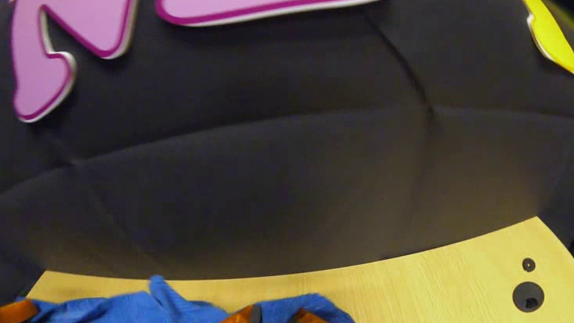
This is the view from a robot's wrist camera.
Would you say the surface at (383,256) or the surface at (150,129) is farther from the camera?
surface at (383,256)
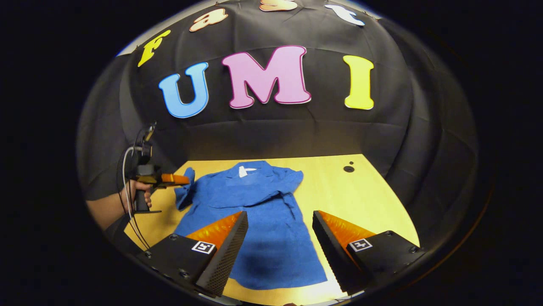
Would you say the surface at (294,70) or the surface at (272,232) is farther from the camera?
surface at (294,70)
